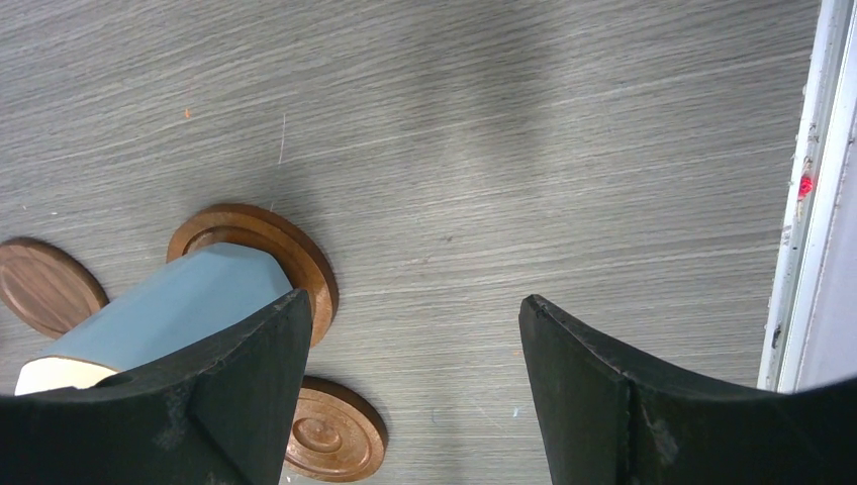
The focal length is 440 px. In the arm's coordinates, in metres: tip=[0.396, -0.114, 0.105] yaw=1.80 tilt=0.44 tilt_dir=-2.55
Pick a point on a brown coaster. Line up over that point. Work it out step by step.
Brown coaster: at (52, 292)
Going straight down, the gripper lands at: (445, 203)
Offset right in the picture ≈ -0.285 m
Offset up in the picture ≈ -0.086 m
Picture right, in the arm's axes = (cos(yaw), sin(yaw)) = (cos(1.80), sin(1.80)) = (-0.227, 0.974)
Picture up, in the arm's axes = (-sin(yaw), cos(yaw)) = (-0.974, -0.227)
Move = offset right × picture right + offset up × picture up = -0.285 × (-0.227, 0.974) + (-0.086) × (-0.974, -0.227) = (0.148, -0.258) m
New position = tip + move = (0.396, -0.114) + (0.148, -0.258) = (0.544, -0.372) m
Length of the move = √(0.148² + (-0.258)²) = 0.297 m
Lined up already (within 0.02 m)? 0.297 ≥ 0.02, so no
